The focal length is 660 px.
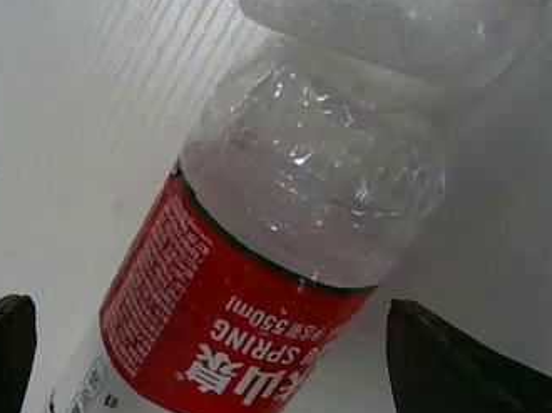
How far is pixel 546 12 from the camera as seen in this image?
0.596ft

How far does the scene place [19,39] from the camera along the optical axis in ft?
0.667

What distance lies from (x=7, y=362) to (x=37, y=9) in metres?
0.118

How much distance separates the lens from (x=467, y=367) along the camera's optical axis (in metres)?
0.101

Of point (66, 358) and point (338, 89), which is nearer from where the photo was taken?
point (338, 89)

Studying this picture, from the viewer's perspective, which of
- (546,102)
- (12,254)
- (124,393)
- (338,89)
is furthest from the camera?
(12,254)

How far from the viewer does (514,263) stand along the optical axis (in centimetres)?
20.5

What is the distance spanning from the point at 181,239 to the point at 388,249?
5.0 centimetres

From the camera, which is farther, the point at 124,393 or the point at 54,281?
the point at 54,281

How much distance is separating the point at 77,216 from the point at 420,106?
0.117 meters

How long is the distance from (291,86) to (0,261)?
0.141 metres

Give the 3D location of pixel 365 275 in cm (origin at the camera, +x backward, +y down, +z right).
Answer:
(-15.8, 1.7, 2.1)

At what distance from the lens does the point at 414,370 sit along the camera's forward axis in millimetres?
127

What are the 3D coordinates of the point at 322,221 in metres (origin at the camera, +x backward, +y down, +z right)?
(-0.149, 0.004, 0.010)

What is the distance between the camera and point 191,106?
0.203m

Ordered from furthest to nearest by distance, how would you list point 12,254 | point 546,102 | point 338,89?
point 12,254 → point 546,102 → point 338,89

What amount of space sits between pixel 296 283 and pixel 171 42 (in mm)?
89

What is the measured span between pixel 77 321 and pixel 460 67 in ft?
0.520

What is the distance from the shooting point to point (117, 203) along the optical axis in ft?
0.711

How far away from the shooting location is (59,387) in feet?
0.636

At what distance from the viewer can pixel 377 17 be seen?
0.451ft

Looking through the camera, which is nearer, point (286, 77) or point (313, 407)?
point (286, 77)

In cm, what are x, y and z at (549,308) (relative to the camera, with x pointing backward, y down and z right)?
(-20.9, 3.2, 8.5)
